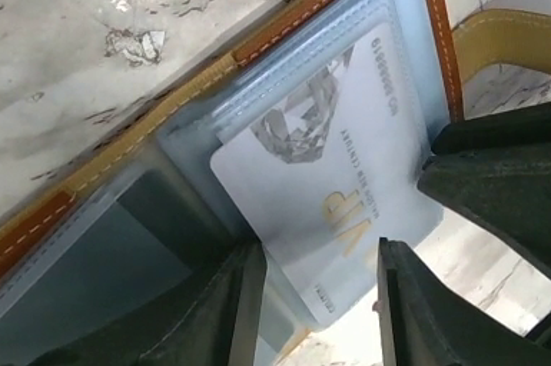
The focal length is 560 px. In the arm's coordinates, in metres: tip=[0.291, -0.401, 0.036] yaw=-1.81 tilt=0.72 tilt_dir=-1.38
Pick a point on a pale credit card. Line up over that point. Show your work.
Pale credit card: at (325, 167)
Going straight down, the gripper lands at: (306, 241)
Gap right in the image ≈ 0.007 m
Gap up in the image ≈ 0.021 m
Image right, in the arm's axes = (cos(yaw), sin(yaw)) = (cos(-1.81), sin(-1.81)) = (-0.237, -0.972)
Image up, in the arm's axes = (-sin(yaw), cos(yaw)) = (0.972, -0.237)
Move = gap right × image right + gap up × image up = 0.007 × (-0.237, -0.972) + 0.021 × (0.972, -0.237) = (0.019, -0.012) m
New position = tip + move = (0.291, -0.401) + (0.019, -0.012) = (0.310, -0.413) m
Distance to move = √(0.019² + (-0.012)²) = 0.022 m
Lined up to begin with (within 0.02 m)? 0.022 ≥ 0.02, so no
